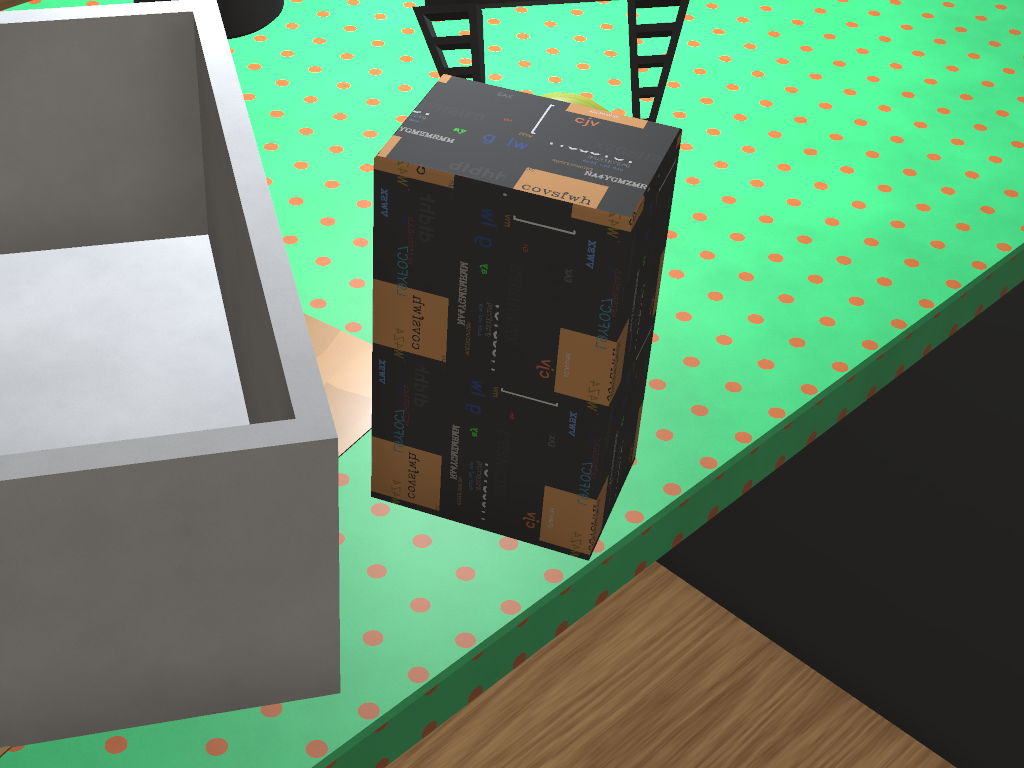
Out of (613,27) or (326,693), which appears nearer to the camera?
(326,693)

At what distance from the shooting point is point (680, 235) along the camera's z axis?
82.0cm

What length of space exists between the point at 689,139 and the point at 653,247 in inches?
12.37

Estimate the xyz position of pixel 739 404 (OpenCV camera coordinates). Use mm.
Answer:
(99, 9, 720)

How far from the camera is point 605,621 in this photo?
1853mm

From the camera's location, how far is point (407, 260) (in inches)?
22.91

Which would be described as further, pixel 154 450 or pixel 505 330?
pixel 505 330

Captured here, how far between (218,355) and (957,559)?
3.457ft

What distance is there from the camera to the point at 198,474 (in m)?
0.501

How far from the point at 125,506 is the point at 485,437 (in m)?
0.160

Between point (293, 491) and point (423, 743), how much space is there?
4.059 feet

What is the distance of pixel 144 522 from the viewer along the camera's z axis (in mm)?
508

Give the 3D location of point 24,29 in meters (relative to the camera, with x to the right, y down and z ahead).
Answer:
(-0.208, -0.151, 0.703)

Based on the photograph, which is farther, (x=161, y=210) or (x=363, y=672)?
(x=161, y=210)

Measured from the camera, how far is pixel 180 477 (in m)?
0.500

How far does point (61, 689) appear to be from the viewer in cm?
54.5

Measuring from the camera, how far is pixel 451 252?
0.573 meters
